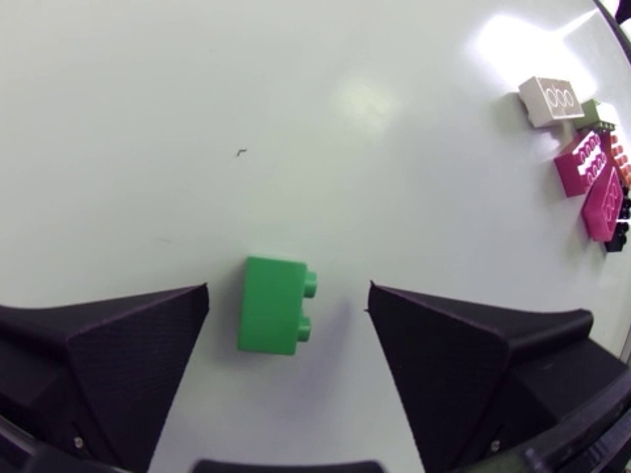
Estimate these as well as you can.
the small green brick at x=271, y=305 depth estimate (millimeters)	92
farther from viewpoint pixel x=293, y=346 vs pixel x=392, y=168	pixel x=392, y=168
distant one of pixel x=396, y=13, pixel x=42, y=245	pixel x=396, y=13
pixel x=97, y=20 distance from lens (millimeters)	108
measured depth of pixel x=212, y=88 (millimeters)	121
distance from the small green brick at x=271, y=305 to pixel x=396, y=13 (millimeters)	177
